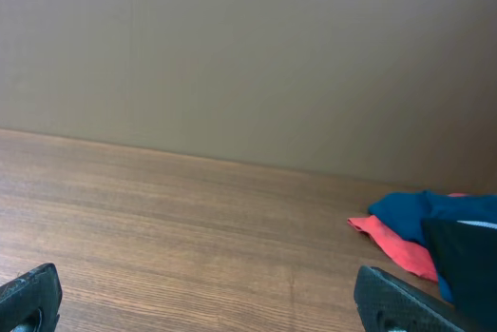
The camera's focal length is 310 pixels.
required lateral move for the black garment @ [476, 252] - right
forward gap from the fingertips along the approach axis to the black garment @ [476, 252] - 0.22 m
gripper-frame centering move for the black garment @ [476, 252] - right 0.31 m / down 0.17 m
